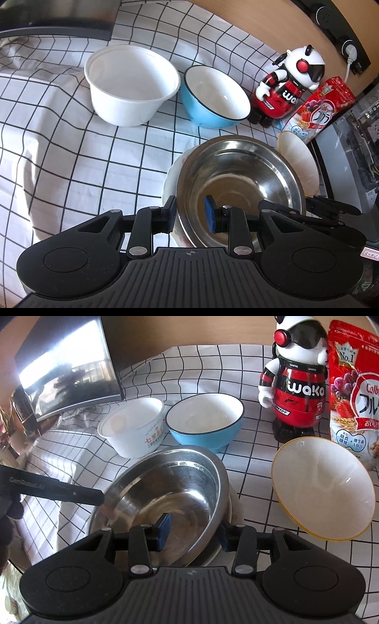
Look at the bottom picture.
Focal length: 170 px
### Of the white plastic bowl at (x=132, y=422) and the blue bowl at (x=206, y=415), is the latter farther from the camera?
no

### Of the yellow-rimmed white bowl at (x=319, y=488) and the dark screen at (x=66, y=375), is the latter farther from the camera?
yes

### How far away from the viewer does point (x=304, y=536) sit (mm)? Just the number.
195

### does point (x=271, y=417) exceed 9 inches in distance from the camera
yes

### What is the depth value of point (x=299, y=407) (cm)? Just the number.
22.8

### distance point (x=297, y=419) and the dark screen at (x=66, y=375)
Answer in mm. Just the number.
634

